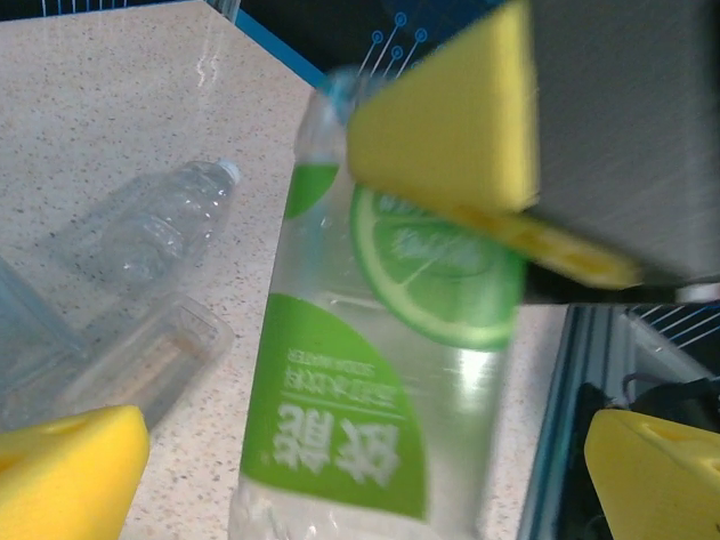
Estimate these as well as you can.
Judging by eye, the green-labelled bottle located at 371,406 is 89 millimeters from the camera.
Judging by eye, pixel 688,71 is 79 millimeters from the camera.
Judging by eye, pixel 221,17 is 655 millimeters from the camera.
